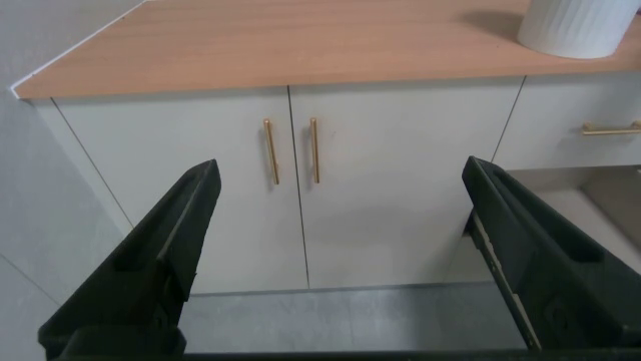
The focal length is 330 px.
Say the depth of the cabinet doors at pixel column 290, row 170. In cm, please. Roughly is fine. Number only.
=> 67
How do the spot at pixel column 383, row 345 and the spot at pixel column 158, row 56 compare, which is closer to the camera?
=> spot at pixel column 158, row 56
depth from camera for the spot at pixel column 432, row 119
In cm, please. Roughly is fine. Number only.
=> 60
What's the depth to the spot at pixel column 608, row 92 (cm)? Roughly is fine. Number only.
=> 58
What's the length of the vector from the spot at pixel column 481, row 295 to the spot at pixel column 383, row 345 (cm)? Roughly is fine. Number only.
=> 37
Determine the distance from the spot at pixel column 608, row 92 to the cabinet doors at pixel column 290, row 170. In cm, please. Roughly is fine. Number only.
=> 60
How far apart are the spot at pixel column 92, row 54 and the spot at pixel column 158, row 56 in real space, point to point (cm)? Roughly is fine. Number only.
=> 14
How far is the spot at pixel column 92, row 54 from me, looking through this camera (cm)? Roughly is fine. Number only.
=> 61
